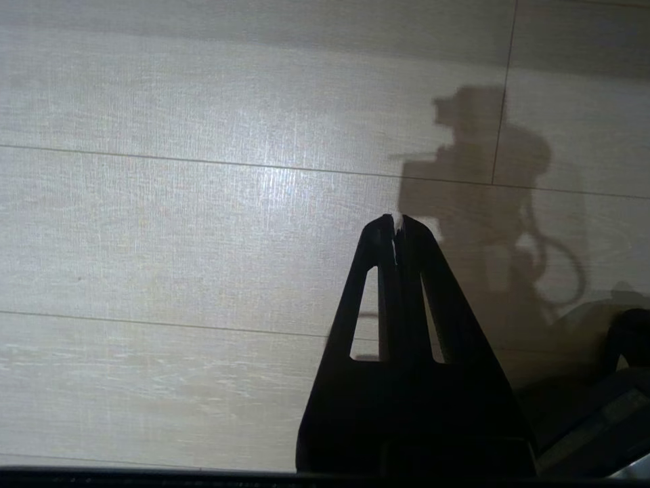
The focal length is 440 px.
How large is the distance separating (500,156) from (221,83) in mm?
314

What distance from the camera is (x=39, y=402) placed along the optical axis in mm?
582

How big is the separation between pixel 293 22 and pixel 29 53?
0.929 feet

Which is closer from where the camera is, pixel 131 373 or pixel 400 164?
pixel 400 164

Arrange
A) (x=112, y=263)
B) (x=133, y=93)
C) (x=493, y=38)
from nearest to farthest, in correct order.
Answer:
(x=493, y=38) < (x=133, y=93) < (x=112, y=263)

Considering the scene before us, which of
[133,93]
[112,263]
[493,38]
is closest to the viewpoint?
[493,38]

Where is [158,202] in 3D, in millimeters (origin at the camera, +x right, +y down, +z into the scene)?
(-186, -47, 515)

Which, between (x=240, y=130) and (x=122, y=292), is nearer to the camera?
(x=240, y=130)

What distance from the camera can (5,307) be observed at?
0.56m

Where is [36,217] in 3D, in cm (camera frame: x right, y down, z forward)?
(-32.9, -3.0, 53.0)

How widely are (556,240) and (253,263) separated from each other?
35.2cm

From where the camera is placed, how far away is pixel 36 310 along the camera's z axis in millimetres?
556

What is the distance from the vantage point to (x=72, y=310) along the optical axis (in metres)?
0.55

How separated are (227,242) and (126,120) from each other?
0.17 m

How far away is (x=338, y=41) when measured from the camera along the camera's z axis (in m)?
0.47

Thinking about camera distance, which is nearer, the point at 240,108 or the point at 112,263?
the point at 240,108

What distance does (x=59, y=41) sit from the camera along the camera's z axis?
486mm

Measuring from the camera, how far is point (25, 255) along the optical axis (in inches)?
21.32

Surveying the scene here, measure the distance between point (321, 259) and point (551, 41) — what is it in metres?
0.34

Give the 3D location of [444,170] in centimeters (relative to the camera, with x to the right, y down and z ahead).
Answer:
(13.4, -8.2, 48.5)

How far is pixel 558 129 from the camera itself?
1.528 feet

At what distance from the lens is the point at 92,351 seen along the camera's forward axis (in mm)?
562

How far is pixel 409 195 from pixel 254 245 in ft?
0.61
